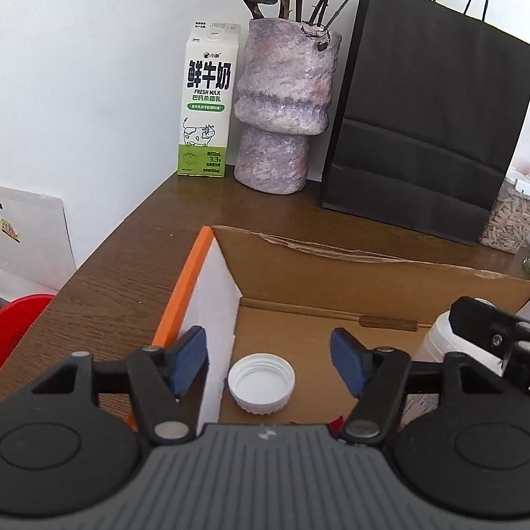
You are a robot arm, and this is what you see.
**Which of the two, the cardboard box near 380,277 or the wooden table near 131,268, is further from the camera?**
the wooden table

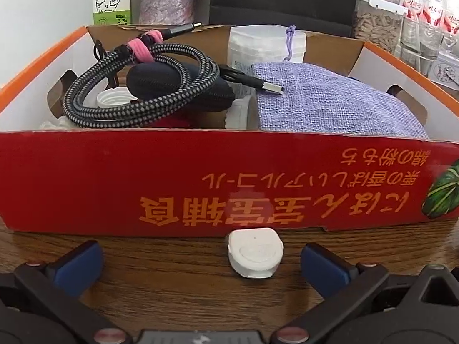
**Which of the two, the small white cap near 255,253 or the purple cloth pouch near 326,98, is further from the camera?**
the purple cloth pouch

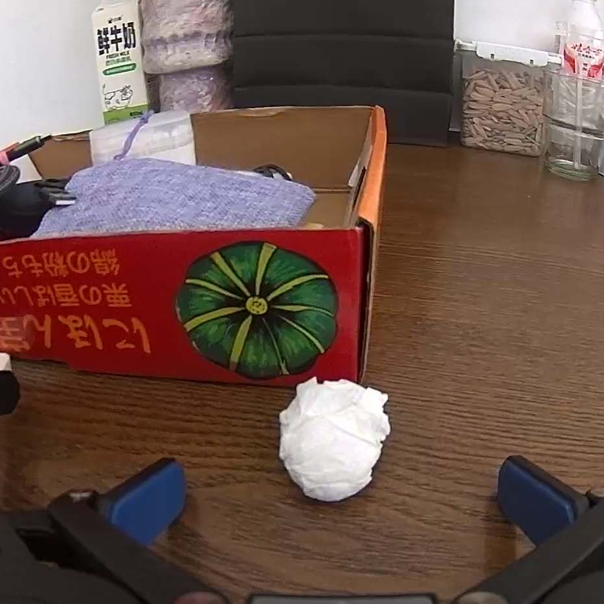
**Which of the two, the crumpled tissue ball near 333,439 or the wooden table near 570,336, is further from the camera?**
the wooden table

